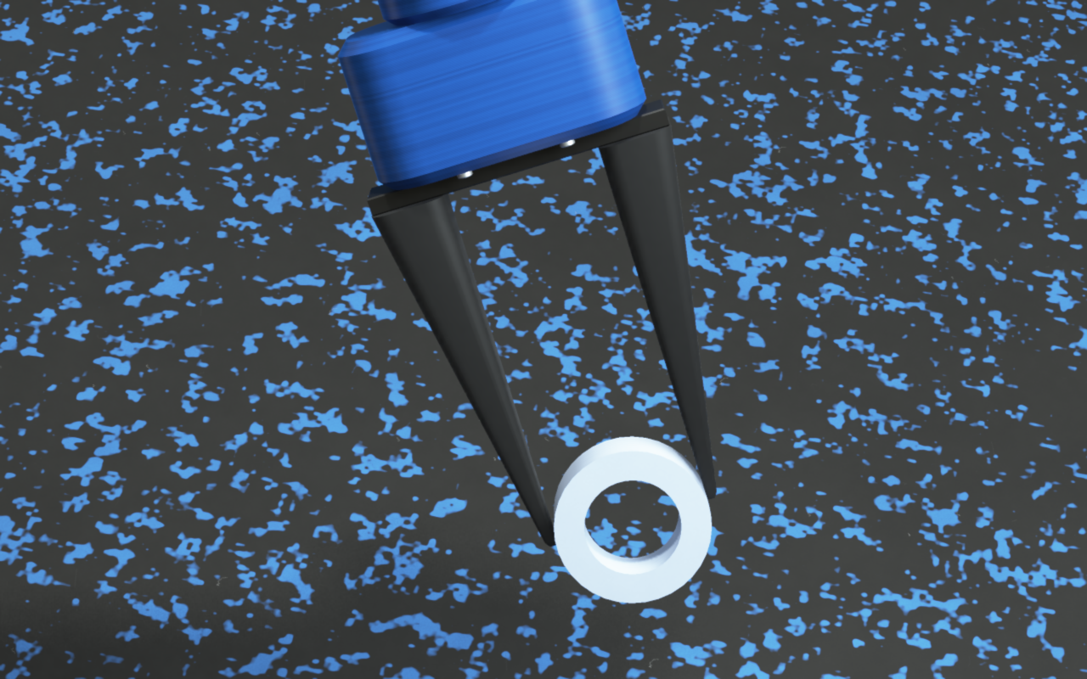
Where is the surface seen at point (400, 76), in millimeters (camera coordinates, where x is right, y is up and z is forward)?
(-45, 82, 978)

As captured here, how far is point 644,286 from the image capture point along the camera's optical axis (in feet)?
3.30

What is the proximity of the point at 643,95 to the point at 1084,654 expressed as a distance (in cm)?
44.6

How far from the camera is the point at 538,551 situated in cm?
136.0

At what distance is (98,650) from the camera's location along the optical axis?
1298mm

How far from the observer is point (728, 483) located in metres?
1.40

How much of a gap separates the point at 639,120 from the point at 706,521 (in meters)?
0.14

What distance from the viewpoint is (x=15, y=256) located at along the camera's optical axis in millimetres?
1494

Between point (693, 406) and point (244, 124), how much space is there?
61.9cm

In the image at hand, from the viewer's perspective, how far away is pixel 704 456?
1.02m

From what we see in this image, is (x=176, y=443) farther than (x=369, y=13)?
No

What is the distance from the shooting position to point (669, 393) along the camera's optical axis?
1.45 meters

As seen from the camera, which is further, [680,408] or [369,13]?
[369,13]

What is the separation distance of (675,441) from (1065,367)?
0.20m

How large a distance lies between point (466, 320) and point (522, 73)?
8.4cm

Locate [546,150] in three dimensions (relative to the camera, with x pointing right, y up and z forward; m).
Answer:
(0.001, 0.060, 0.994)

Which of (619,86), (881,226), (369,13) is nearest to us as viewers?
(619,86)

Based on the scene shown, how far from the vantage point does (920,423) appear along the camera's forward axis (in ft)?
4.72

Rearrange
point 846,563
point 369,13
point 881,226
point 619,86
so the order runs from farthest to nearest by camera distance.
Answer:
point 369,13 > point 881,226 > point 846,563 > point 619,86

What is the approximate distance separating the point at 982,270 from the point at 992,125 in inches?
4.87

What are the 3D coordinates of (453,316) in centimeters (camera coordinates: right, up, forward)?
(-2.9, 0.8, 100.4)

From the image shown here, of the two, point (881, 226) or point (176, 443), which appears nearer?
point (176, 443)

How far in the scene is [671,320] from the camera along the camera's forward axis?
3.304 ft
